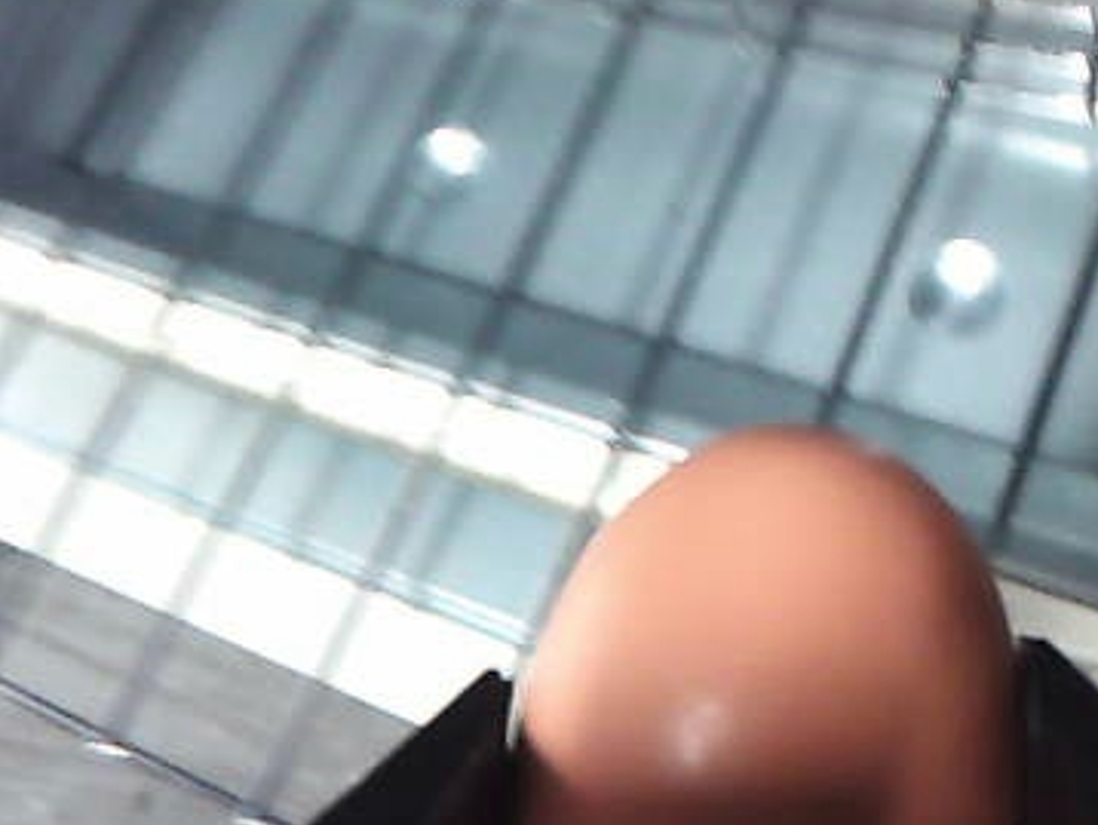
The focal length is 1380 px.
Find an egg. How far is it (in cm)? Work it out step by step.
Pixel: (771, 734)
Edge pixels: (522, 768), (1013, 768)
Size in pixels = 1013 - 522 = 491 px
True size ≈ 3.8 cm
Depth = focal length * true size / size in pixels = 1380 * 3.8 / 491 = 10.7 cm
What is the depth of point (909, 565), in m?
0.11
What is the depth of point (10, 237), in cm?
24.0
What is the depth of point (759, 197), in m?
0.24
